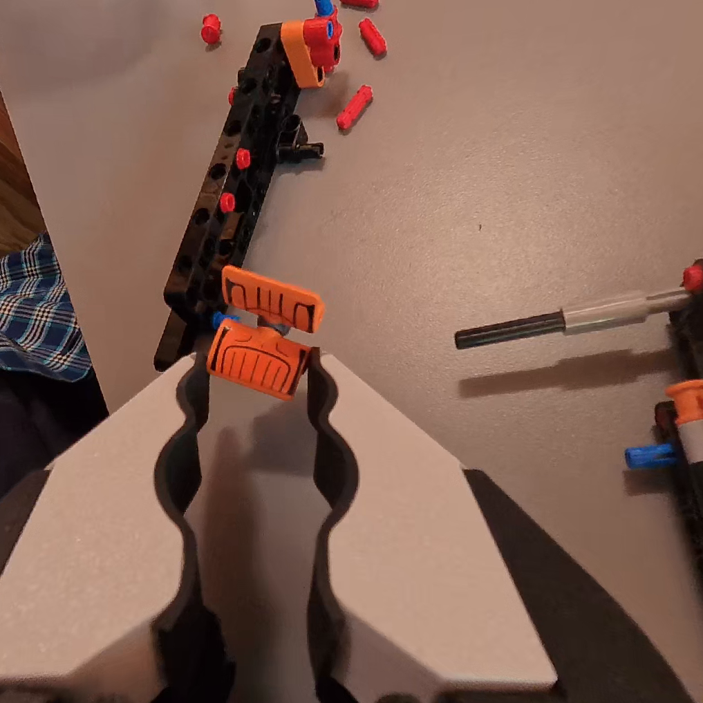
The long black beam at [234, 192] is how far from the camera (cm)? approximately 17.6 cm
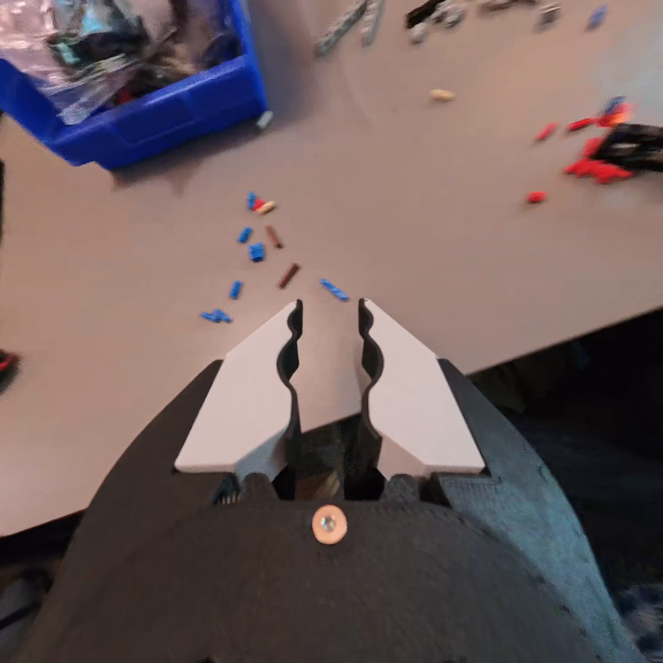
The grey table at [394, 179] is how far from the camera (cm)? approximately 23.0 cm
